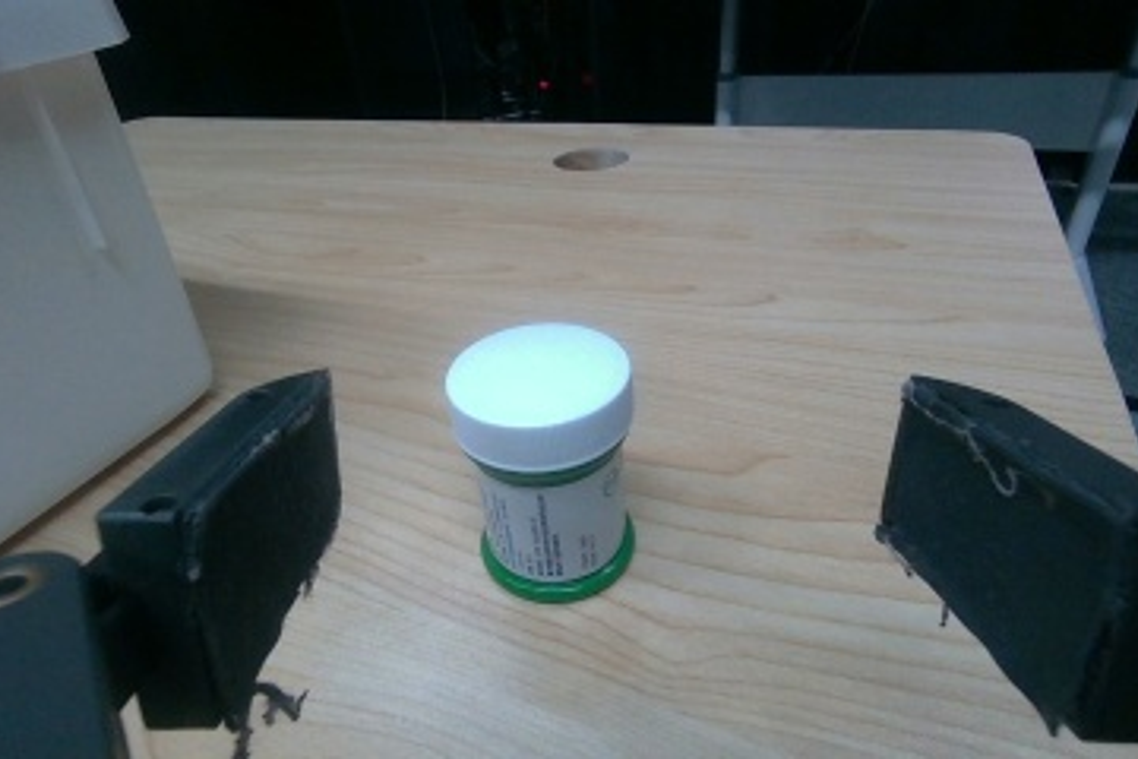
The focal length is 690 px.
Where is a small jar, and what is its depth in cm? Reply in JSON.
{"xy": [542, 377], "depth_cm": 14.6}
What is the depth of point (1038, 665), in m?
0.070
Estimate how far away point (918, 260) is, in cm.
29.1
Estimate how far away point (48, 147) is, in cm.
18.3
